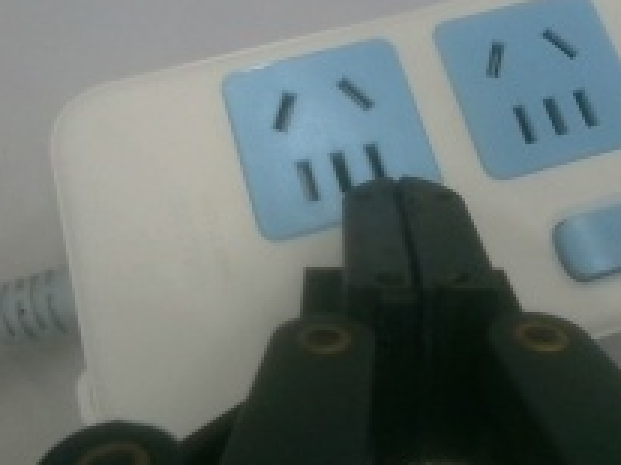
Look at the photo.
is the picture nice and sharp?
not really, it's soft and grainy with fairly dull lighting.
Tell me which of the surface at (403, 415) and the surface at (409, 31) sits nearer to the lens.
the surface at (403, 415)
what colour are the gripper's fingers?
black or very dark grey
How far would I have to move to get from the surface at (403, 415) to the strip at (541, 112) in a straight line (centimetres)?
6.9 cm
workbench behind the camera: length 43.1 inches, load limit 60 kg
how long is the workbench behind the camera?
the workbench is 43.1 inches long.
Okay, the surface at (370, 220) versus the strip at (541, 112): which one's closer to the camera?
the surface at (370, 220)
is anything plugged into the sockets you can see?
no, the visible sockets don't have any plugs in them.
